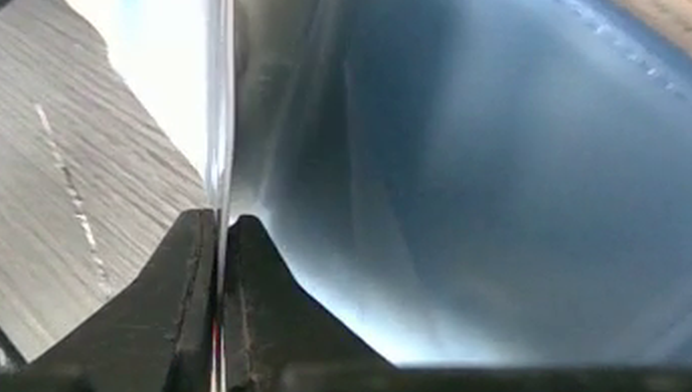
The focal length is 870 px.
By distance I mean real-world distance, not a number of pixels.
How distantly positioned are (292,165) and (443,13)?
44mm

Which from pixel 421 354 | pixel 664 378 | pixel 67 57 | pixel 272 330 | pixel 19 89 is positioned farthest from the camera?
pixel 19 89

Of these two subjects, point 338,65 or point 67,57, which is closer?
point 338,65

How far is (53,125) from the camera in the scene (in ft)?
0.811

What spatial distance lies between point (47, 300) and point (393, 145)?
203 millimetres

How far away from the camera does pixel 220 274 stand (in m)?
0.124

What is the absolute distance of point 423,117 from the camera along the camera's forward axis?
0.128 meters

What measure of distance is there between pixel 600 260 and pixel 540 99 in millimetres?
22

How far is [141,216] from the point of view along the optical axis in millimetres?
222

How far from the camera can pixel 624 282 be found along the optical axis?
113 mm

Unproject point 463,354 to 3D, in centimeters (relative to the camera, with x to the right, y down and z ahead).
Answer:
(1.7, 2.4, 13.7)

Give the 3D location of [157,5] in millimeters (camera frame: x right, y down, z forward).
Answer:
(-37, -37, 164)

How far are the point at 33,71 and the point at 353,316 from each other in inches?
5.75

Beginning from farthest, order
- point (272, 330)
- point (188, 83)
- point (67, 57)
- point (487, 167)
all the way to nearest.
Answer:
point (67, 57) → point (188, 83) → point (487, 167) → point (272, 330)

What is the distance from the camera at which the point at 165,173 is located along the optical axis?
0.671ft

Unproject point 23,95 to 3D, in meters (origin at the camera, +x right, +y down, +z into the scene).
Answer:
(-0.100, -0.031, 0.258)

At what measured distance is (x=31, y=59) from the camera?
0.244m

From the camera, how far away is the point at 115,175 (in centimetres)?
22.6

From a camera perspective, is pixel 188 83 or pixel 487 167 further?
pixel 188 83

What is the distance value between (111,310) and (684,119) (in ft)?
0.219

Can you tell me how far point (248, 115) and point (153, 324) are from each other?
2.47 inches

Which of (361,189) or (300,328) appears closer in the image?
(300,328)

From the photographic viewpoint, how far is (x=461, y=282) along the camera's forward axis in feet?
0.436
